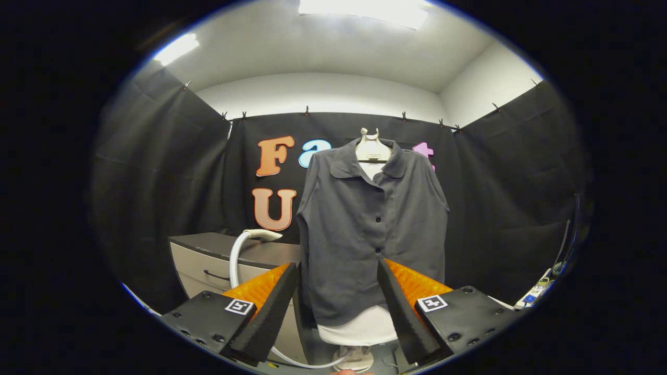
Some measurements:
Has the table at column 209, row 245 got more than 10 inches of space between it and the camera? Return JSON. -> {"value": true}
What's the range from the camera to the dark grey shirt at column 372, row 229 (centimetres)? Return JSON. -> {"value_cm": 45}
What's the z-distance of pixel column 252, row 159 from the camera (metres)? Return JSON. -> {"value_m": 1.12}
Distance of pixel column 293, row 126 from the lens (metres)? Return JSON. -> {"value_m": 1.19}
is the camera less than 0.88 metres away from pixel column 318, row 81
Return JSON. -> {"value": false}
